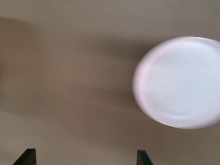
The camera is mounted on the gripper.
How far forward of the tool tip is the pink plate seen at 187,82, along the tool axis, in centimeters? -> Approx. 18.9 cm.
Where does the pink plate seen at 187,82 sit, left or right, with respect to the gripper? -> Right, as far as I can tell.
